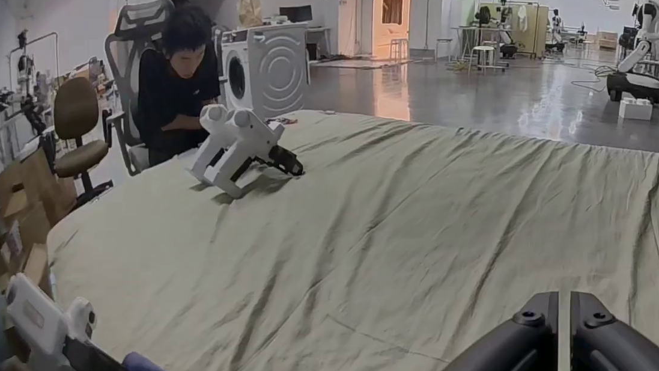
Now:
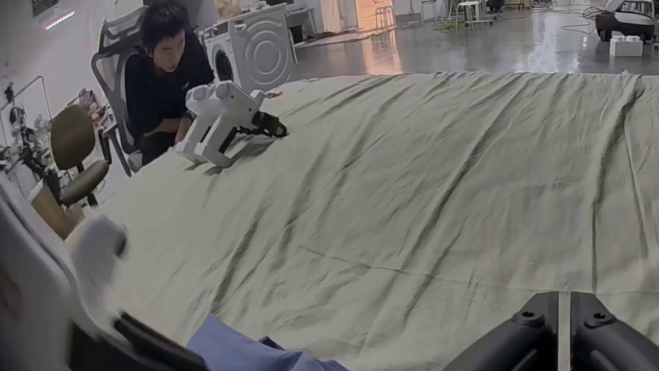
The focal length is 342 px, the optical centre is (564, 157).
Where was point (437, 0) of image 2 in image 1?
[452, 40]
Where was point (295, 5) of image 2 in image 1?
[313, 23]
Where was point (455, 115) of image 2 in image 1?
[482, 183]
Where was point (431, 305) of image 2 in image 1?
out of view
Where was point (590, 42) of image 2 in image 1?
[597, 99]
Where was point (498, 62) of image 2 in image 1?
[506, 111]
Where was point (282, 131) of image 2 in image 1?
[298, 169]
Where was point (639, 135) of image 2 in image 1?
out of view
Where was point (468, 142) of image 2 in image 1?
[499, 218]
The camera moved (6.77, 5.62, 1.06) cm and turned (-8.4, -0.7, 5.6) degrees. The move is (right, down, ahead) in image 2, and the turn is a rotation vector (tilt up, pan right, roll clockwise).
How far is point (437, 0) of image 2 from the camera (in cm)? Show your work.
Match in image 1: (452, 40)
Lens distortion: too large to triangulate
Estimated depth ≈ 606.2 cm
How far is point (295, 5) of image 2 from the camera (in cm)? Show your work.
Match in image 1: (313, 23)
Lens distortion: too large to triangulate
Estimated depth ≈ 528.3 cm
